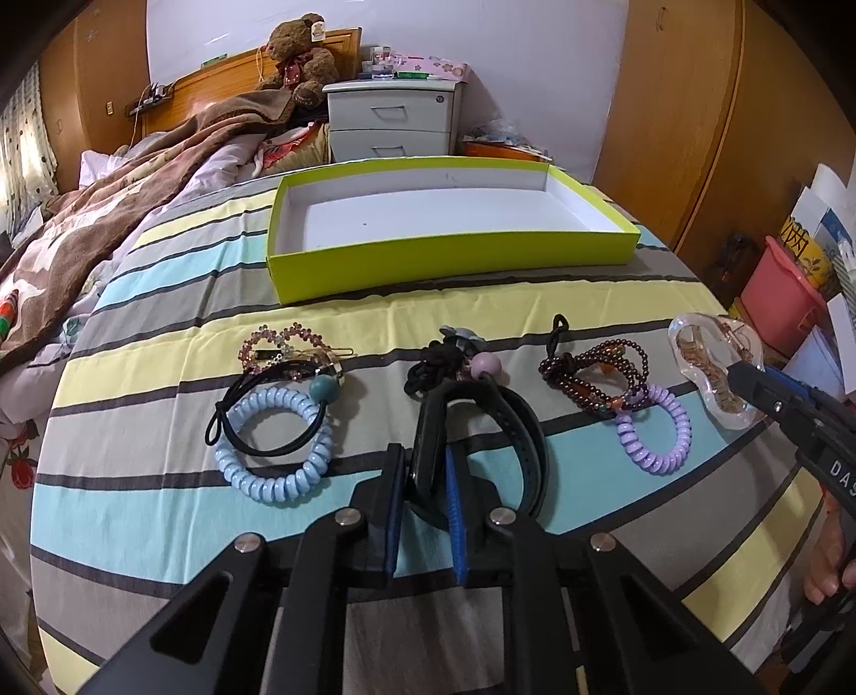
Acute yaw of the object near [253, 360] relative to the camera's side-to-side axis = 4°
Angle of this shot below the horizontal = 50°
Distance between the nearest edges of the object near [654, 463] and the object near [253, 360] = 13.2 cm
